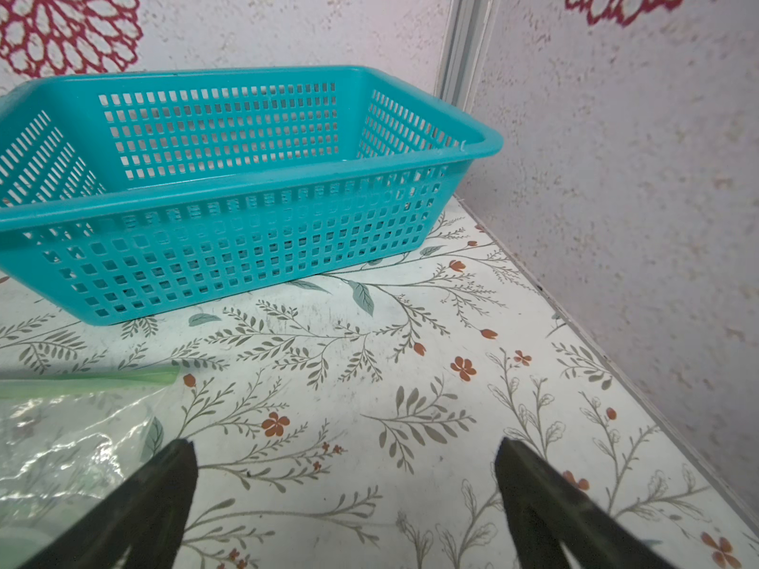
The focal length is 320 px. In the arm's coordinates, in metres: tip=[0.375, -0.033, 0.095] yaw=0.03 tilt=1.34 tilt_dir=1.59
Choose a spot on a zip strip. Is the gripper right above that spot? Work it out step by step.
Zip strip: at (93, 382)
Spot straight below the gripper: (345, 543)
Error right in the image ≈ -0.155 m
Error up in the image ≈ 0.070 m
Image right, in the arm's axes = (cos(yaw), sin(yaw)) = (cos(0.03), sin(0.03)) = (1.000, 0.030)
Image up, in the arm's axes = (-sin(yaw), cos(yaw)) = (-0.030, 1.000)
Move = error right · image right + error up · image up = -0.155 · (1.000, 0.030) + 0.070 · (-0.030, 1.000) = (-0.157, 0.065) m
Target = tip + move = (0.375, -0.033) + (-0.157, 0.065) = (0.218, 0.032) m
Length of the move = √((-0.157)² + 0.065²) = 0.170 m
Lined up (within 0.02 m)? 0.170 ≥ 0.02, so no
